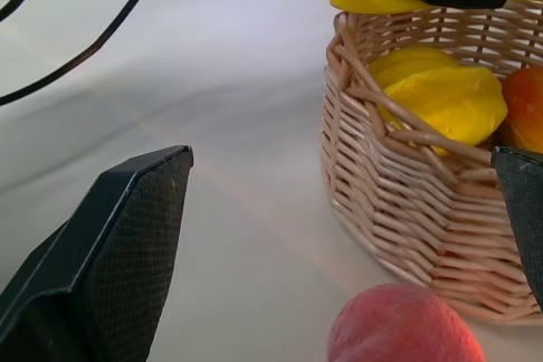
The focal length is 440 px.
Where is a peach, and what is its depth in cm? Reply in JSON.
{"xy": [402, 351], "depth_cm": 15.5}
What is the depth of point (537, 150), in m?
0.243
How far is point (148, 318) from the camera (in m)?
0.073
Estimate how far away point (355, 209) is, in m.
0.231
